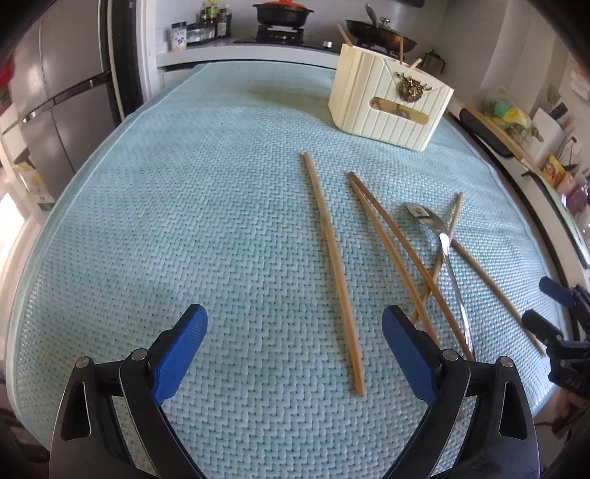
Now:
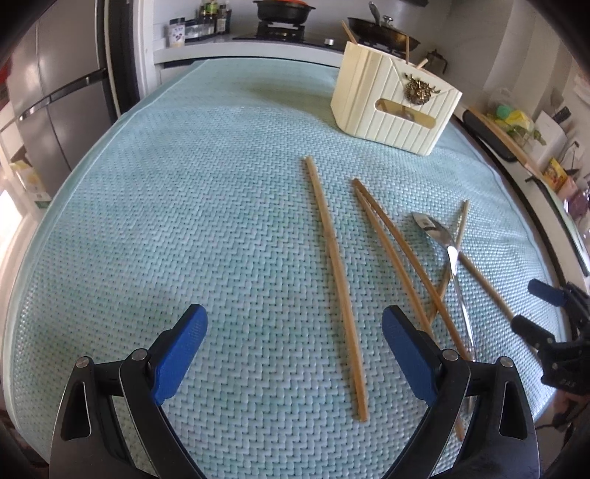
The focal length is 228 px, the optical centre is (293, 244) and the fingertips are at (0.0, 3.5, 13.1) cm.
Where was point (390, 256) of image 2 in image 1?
[383, 241]
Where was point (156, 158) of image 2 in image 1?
[163, 154]
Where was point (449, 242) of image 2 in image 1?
[442, 229]
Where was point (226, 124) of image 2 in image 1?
[229, 123]
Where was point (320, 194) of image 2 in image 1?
[317, 186]
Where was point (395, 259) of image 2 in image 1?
[388, 244]
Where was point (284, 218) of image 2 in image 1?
[284, 206]
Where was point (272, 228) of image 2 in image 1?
[272, 215]
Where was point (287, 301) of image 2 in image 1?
[285, 280]
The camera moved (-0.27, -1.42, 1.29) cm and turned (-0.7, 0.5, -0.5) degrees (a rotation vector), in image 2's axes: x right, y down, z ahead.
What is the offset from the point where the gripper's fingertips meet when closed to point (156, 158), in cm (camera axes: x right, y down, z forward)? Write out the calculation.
Same point in image 1: (163, 154)
Lens distortion: too large to triangulate
Depth by eye ≈ 20.5 cm
Right of the camera ≈ -15.0 cm
Down from the camera ≈ -9.4 cm
From the fingertips = (right, down, depth) - fingertips = (-15.0, -9.4, 20.5) - (0.0, 3.5, 13.1) = (-15.0, -12.9, 7.4) cm
Between the fingers? no
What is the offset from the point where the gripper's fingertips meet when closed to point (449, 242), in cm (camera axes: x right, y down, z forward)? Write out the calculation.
Same point in image 1: (442, 229)
Lens distortion: too large to triangulate
Depth by eye ≈ 18.7 cm
Right of the camera ≈ 15.4 cm
Down from the camera ≈ -0.2 cm
From the fingertips = (right, down, depth) - fingertips = (15.4, -0.2, 18.7) - (0.0, 3.5, 13.1) = (15.4, -3.7, 5.6) cm
Between the fingers? no
